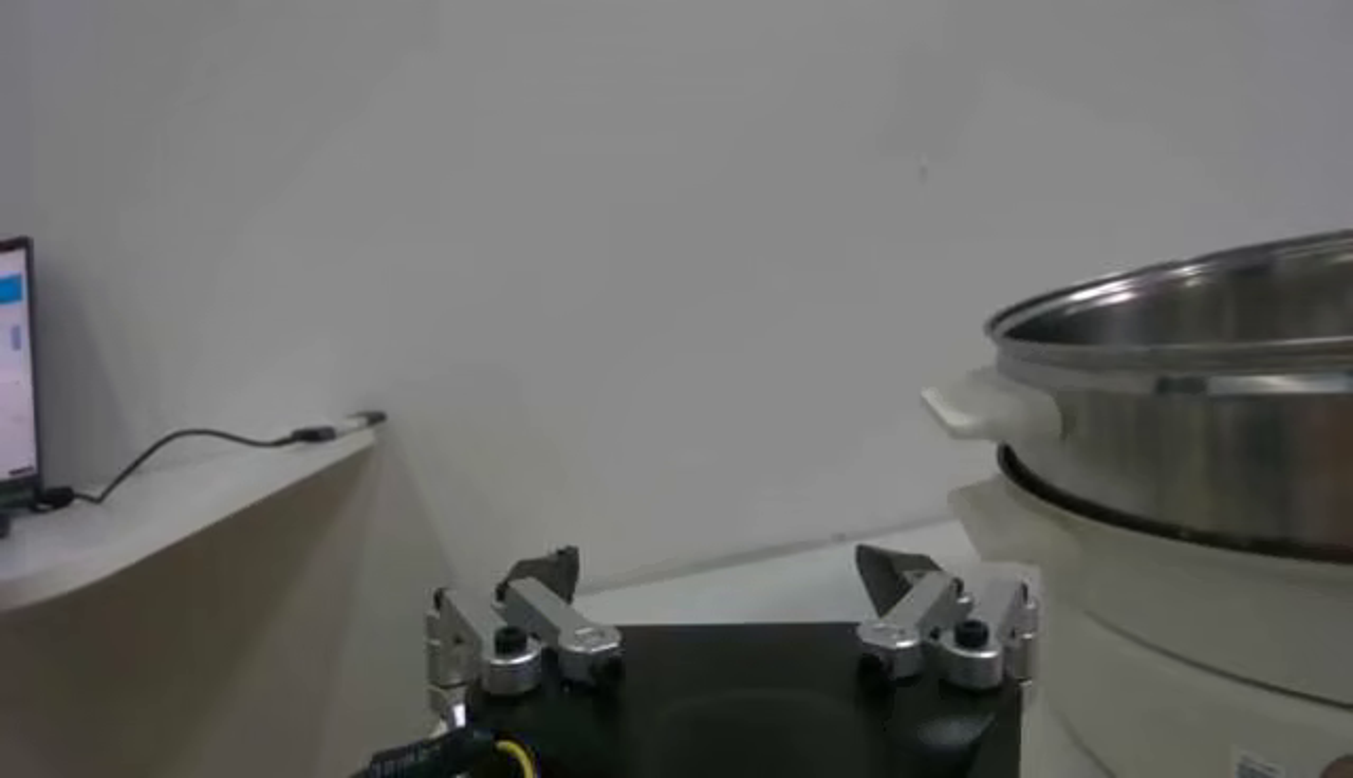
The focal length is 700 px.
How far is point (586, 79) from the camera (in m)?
0.62
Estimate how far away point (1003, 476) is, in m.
0.35
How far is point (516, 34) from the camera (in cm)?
61.3
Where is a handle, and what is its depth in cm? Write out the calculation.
Pixel: (984, 409)
Edge pixels: (924, 403), (1055, 403)
Apparent size = 1055 - 924 = 131 px
Actual size ≈ 6.2 cm
Depth = focal length × actual size / apparent size = 700 × 6.2 / 131 = 33.1 cm
